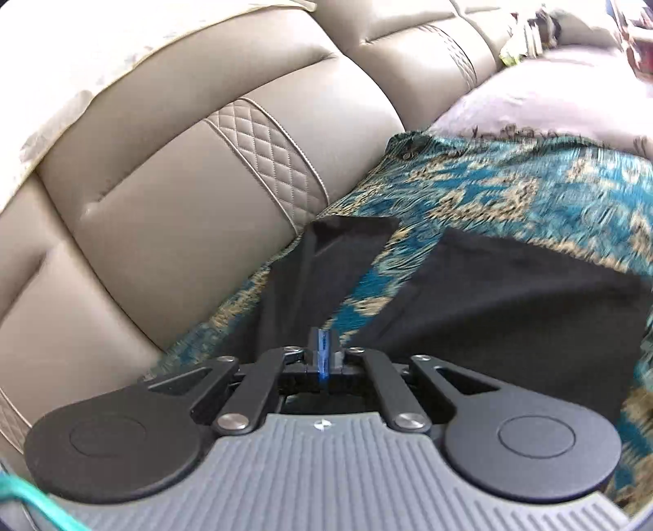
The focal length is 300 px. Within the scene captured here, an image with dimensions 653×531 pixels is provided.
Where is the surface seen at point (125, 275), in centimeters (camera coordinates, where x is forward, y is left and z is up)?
(37.7, 28.8, -2.4)

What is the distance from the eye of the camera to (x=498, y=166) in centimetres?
33.2

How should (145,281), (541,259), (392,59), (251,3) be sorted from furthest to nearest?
(392,59) → (251,3) → (145,281) → (541,259)

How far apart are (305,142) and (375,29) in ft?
1.315

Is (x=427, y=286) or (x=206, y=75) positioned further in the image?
(x=206, y=75)

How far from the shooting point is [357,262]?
307 millimetres

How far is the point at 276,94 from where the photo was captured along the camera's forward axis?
463 mm

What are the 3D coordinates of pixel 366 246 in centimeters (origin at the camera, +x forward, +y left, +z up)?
(32.2, -4.6, 1.4)

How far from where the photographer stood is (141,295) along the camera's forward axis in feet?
1.266

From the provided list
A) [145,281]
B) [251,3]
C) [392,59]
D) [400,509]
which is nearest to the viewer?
[400,509]

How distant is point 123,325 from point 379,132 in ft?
1.824

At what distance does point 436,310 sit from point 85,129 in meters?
0.546

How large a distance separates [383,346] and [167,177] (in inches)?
14.87

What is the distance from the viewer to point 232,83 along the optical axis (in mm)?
443

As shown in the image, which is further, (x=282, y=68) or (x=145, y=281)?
(x=282, y=68)

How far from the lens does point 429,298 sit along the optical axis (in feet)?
0.724

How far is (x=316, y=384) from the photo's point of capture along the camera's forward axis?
0.093 meters

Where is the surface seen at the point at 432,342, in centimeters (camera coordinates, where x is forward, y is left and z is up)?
(19.0, -7.3, -5.6)

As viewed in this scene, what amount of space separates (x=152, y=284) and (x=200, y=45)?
1.360ft

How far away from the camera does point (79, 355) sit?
33.2 centimetres

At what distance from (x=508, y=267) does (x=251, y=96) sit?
457mm

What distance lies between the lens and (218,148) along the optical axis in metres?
0.418

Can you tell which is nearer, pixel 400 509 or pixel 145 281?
pixel 400 509
